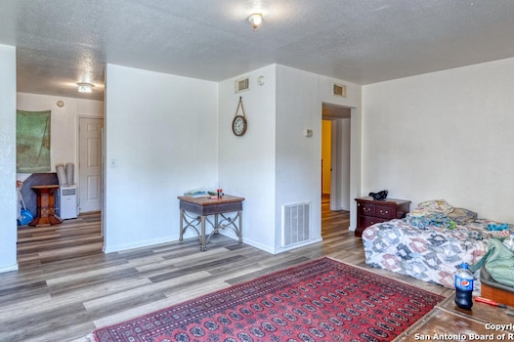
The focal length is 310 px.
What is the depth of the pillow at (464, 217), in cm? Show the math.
Edge pixels: (448, 213), (475, 220)
True span: about 35.8 cm
Span in the image = sqrt((475 - 448)^2 + (220 - 213)^2) = 28 px
Distance = focal length * true span / span in the image = 310 * 35.8 / 28 = 396.4 cm
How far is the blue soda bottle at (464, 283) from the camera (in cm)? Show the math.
Edge pixels: (463, 262), (463, 309)
True span: about 23.7 cm
Span in the image = 309 - 262 = 47 px
Distance = focal length * true span / span in the image = 310 * 23.7 / 47 = 156.3 cm
